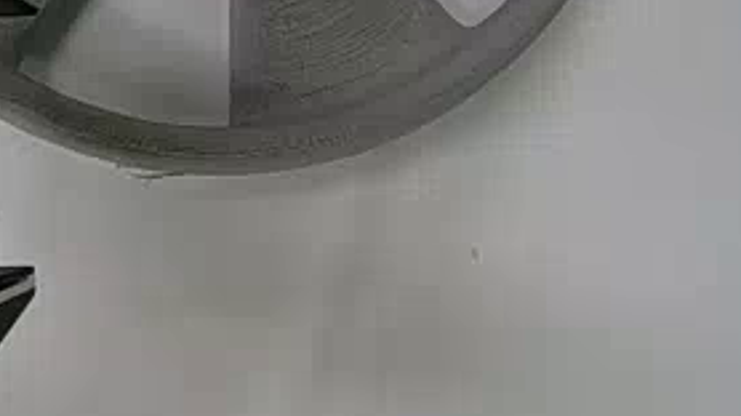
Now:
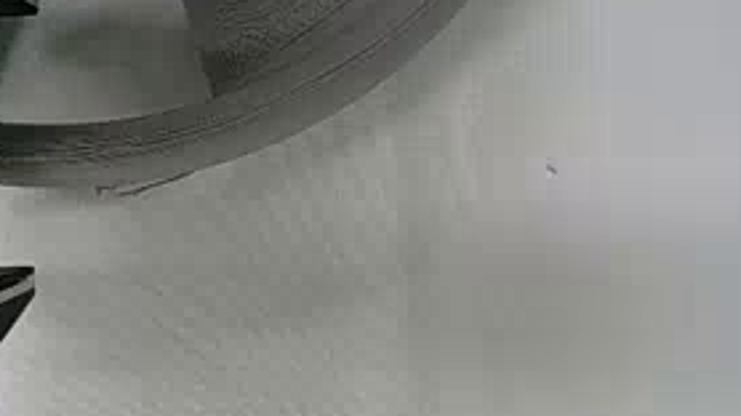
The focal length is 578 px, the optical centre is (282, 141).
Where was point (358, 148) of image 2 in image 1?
[327, 192]
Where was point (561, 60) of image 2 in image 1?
[510, 171]
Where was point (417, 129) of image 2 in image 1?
[379, 191]
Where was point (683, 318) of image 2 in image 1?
[538, 401]
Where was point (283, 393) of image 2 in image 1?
[208, 368]
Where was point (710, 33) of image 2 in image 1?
[632, 186]
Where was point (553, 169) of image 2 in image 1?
[475, 255]
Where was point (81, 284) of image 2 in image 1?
[71, 233]
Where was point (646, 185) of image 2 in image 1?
[543, 290]
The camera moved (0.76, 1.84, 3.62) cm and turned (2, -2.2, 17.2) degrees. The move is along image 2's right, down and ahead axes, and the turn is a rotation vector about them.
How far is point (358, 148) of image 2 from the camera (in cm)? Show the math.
In image 1: (327, 192)
Lens distortion: small
Corrected for the turn = (327, 192) rotated by (-2, 2.2, -17.2) degrees = (365, 193)
Shift in y = 193 - 148 = 45 px
Pixels from centre = 193 - 141 = 52 px
Depth = (focal length * move down - pixels from centre * move ahead) / shift = (578 * 1.84 - 52 * 3.62) / 45 = (1063.52 - 188.24) / 45 = 875.28 / 45 = 19.5 cm
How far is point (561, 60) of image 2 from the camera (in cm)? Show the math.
In image 1: (510, 171)
Lens distortion: small
Corrected for the turn = (510, 171) rotated by (-2, 2.2, -17.2) degrees = (538, 118)
Shift in y = 118 - 60 = 58 px
Pixels from centre = 118 - 141 = -23 px
Depth = (focal length * move down - pixels from centre * move ahead) / shift = (578 * 1.84 - (-23) * 3.62) / 58 = (1063.52 - (-83.26)) / 58 = 1146.78 / 58 = 19.8 cm
